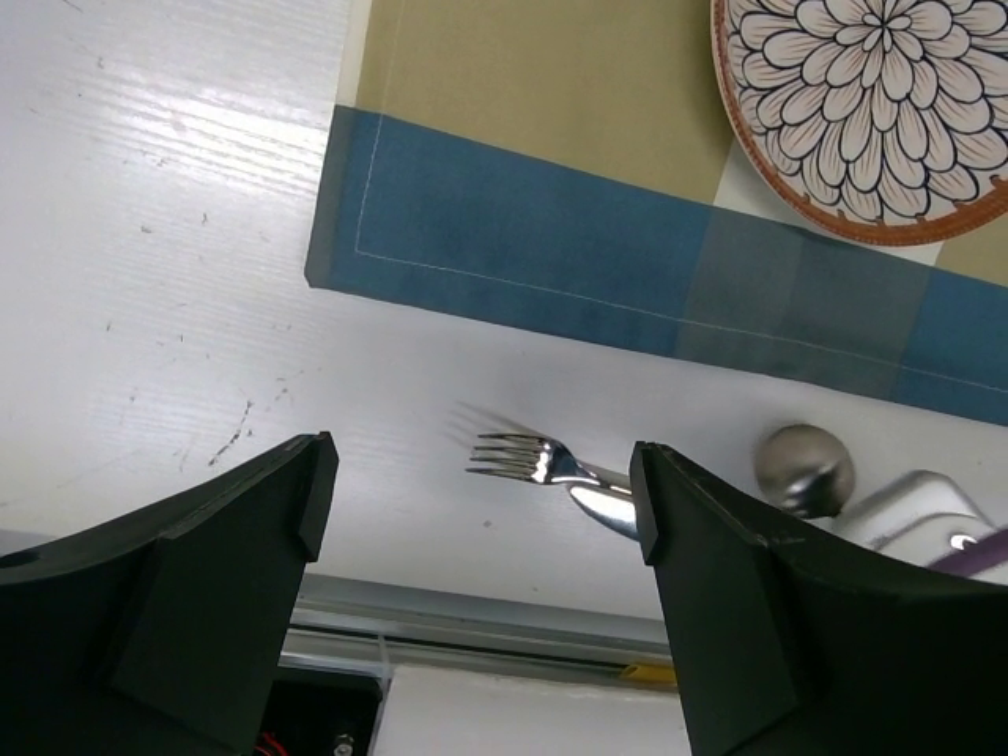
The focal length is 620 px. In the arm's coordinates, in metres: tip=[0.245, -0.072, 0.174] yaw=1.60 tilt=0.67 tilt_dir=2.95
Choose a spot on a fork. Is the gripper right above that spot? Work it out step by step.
Fork: at (526, 457)
Where the gripper would land: (436, 341)
Offset right in the image ≈ 0.047 m
Offset up in the image ≈ -0.063 m
Image right, in the arm's axes = (cos(yaw), sin(yaw)) = (cos(1.60), sin(1.60)) = (-0.029, 1.000)
Image up, in the arm's axes = (-sin(yaw), cos(yaw)) = (-1.000, -0.029)
Move = offset right · image right + offset up · image up = 0.047 · (-0.029, 1.000) + (-0.063) · (-1.000, -0.029) = (0.062, 0.049) m
Goal = tip + move = (0.245, -0.072) + (0.062, 0.049) = (0.307, -0.023) m
Distance to move = √(0.062² + 0.049²) = 0.079 m
Lined up (within 0.02 m)? 0.079 ≥ 0.02, so no
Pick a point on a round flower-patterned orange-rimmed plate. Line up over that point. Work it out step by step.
Round flower-patterned orange-rimmed plate: at (867, 106)
Where the gripper would land: (436, 341)
Offset right in the image ≈ 0.212 m
Offset up in the image ≈ 0.116 m
Image right, in the arm's axes = (cos(yaw), sin(yaw)) = (cos(1.60), sin(1.60)) = (-0.029, 1.000)
Image up, in the arm's axes = (-sin(yaw), cos(yaw)) = (-1.000, -0.029)
Move = offset right · image right + offset up · image up = 0.212 · (-0.029, 1.000) + 0.116 · (-1.000, -0.029) = (-0.122, 0.209) m
Goal = tip + move = (0.245, -0.072) + (-0.122, 0.209) = (0.123, 0.137) m
Distance to move = √((-0.122)² + 0.209²) = 0.242 m
Lined up before the move (within 0.02 m)? 0.242 ≥ 0.02, so no
